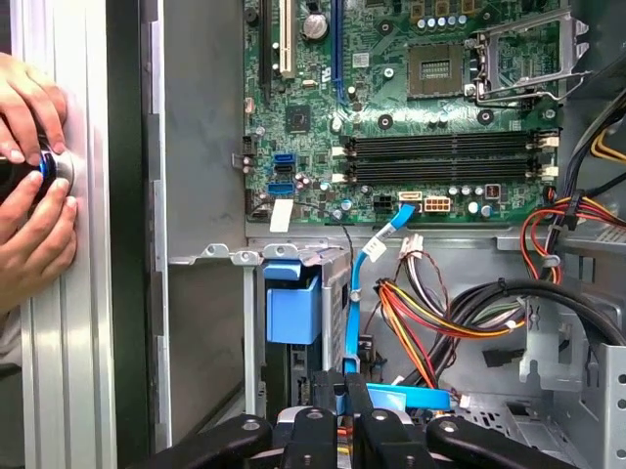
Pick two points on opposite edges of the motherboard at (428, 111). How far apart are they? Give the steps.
True span ≈ 24.3 cm
Edges: (244, 109), (559, 113)
Span in the image = √((559 − 244)² + (113 − 109)²) = 315 px
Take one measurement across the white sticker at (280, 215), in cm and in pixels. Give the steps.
True span ≈ 2.4 cm
Edges: (278, 232), (284, 199)
Span in the image = √((284 − 278)² + (232 − 199)²) = 34 px
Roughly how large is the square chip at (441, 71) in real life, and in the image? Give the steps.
True span ≈ 3.9 cm
Edges: (409, 71), (462, 71)
Span in the image = 462 − 409 = 53 px
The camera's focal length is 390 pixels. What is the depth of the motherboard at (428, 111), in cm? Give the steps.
Distance = focal length × true span ÷ span in the image = 390 × 24.3 ÷ 315 = 30.1 cm
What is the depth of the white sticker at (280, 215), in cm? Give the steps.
Distance = focal length × true span ÷ span in the image = 390 × 2.4 ÷ 34 = 27.5 cm
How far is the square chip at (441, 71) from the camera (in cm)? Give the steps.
Distance = focal length × true span ÷ span in the image = 390 × 3.9 ÷ 53 = 28.7 cm
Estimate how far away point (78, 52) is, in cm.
38.8
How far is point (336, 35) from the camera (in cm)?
30.9
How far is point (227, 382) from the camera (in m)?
0.299
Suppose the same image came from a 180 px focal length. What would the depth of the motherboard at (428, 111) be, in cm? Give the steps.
Distance = focal length × true span ÷ span in the image = 180 × 24.3 ÷ 315 = 13.9 cm
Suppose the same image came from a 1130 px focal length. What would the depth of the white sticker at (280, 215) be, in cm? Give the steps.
Distance = focal length × true span ÷ span in the image = 1130 × 2.4 ÷ 34 = 79.8 cm
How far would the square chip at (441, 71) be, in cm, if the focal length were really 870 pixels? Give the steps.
Distance = focal length × true span ÷ span in the image = 870 × 3.9 ÷ 53 = 64.0 cm
